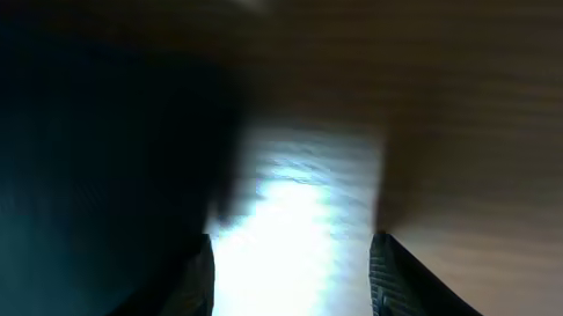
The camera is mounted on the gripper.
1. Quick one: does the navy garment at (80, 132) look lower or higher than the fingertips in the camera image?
The navy garment at (80, 132) is higher in the camera image.
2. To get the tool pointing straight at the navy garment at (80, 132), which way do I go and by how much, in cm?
Go 5.1 centimetres left and 3.2 centimetres up.
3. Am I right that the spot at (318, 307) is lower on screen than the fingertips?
Yes.
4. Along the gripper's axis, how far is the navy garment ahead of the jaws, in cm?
Around 1.0 centimetres forward.
